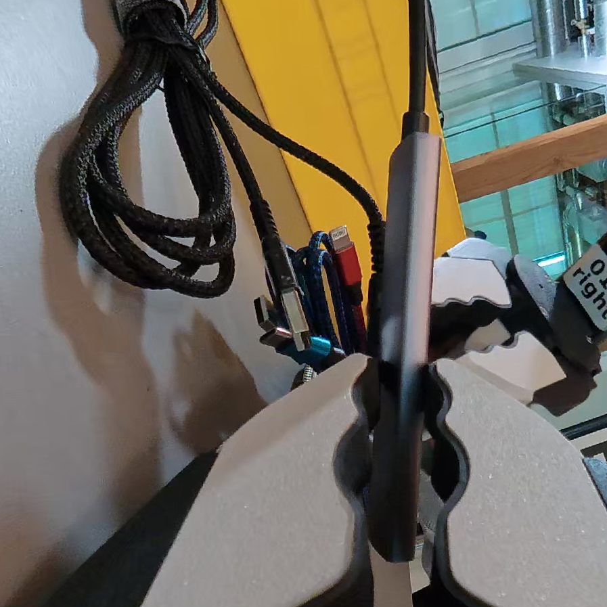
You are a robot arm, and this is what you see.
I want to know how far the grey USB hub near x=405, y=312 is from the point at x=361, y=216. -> Around 26.5 cm, point to point.
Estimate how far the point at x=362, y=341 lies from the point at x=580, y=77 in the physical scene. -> ~514.4 cm
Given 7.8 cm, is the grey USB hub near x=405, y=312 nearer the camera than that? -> No
